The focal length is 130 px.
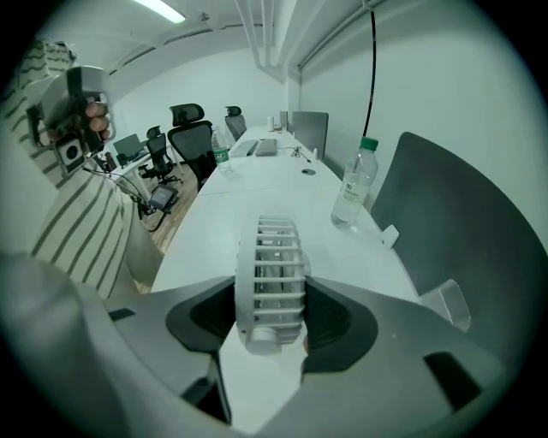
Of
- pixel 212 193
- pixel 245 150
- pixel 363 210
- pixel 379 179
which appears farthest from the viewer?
pixel 245 150

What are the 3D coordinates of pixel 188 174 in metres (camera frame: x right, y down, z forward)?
(-1.927, -0.944, 2.570)

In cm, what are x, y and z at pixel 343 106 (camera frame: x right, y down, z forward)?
(52.2, -80.6, 71.3)

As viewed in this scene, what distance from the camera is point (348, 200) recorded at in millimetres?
263

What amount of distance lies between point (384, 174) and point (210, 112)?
3.252m

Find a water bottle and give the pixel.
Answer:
[355, 192]

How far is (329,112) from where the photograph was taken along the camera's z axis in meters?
0.929

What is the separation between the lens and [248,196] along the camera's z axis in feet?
1.456

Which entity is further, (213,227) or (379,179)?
(379,179)

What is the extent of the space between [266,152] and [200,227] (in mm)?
626

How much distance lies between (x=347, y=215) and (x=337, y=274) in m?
0.141

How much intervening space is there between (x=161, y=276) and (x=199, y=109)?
4.229ft

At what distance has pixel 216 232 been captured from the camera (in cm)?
32.9

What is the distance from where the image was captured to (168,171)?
1880 mm

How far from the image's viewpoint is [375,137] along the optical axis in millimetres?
515

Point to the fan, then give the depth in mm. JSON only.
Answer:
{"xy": [271, 266], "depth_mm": 88}

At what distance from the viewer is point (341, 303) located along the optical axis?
0.051m

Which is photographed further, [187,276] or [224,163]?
[224,163]

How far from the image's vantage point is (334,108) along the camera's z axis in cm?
83.4
